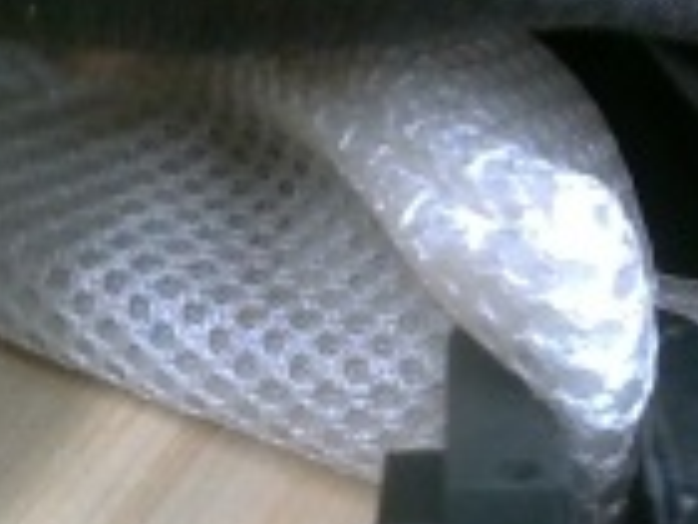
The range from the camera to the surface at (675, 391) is 3.4 in.
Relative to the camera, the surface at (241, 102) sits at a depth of 4.4 in.
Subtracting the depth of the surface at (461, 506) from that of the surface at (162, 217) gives 1.4 in.
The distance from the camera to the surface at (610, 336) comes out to 3.4 in.
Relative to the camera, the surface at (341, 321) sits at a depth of 4.1 in.
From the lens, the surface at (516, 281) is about 3.4 in away.
